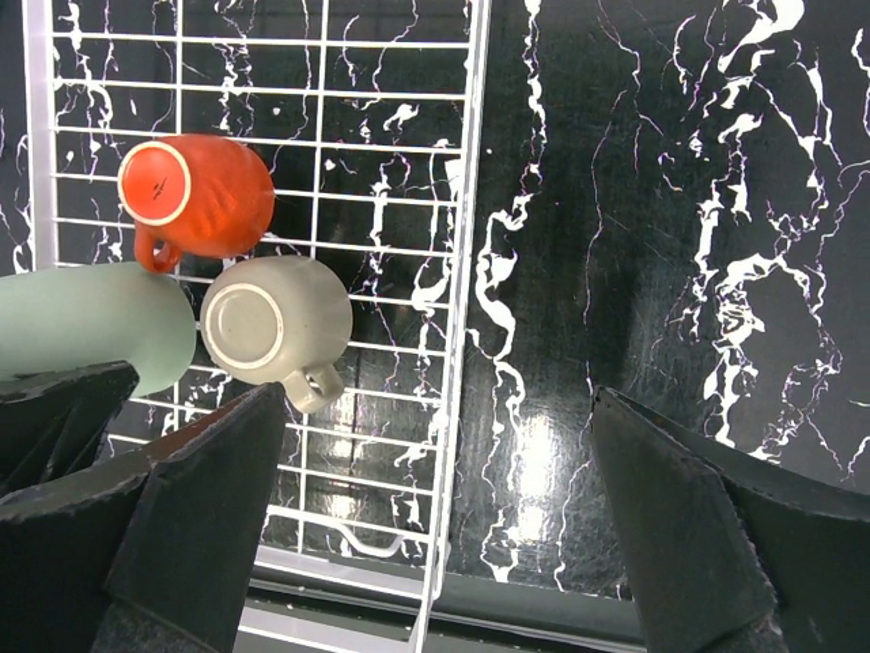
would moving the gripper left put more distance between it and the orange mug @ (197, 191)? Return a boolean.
false
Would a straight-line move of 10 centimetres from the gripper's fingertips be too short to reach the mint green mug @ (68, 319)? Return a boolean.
true
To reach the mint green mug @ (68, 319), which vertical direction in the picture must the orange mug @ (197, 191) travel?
down
